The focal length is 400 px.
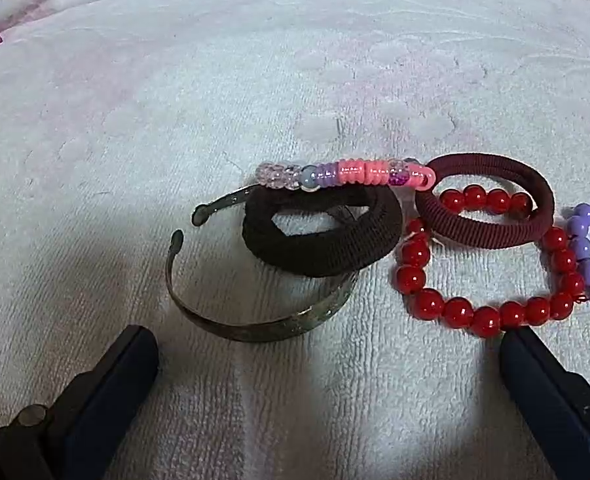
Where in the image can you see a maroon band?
(487, 200)

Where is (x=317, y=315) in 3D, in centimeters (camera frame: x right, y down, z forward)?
(0.6, 2.1, 10.9)

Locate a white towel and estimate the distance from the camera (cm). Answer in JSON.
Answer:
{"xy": [327, 40], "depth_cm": 21.4}

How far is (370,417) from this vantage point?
9.3 centimetres

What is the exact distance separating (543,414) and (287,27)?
24.2 centimetres

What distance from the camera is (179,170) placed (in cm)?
15.1

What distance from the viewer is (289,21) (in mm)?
236

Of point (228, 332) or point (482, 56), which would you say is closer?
point (228, 332)

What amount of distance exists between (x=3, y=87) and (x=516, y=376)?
32.5 cm

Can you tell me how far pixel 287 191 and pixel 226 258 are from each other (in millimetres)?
29

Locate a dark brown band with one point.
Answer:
(323, 233)

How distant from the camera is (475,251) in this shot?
0.122 m

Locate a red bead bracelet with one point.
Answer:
[484, 283]

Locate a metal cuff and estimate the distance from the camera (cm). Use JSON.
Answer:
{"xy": [255, 322], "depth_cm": 11.1}

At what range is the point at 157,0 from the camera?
0.301m

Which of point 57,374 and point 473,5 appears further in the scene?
point 473,5

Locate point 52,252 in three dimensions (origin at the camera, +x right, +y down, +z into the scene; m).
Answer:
(-0.088, 0.006, 0.128)

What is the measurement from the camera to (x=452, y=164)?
14.2 centimetres

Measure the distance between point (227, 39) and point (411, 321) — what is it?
0.649ft

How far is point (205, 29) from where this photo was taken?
0.236 metres

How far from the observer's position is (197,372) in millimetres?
103

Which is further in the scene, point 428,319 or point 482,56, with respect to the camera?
point 482,56
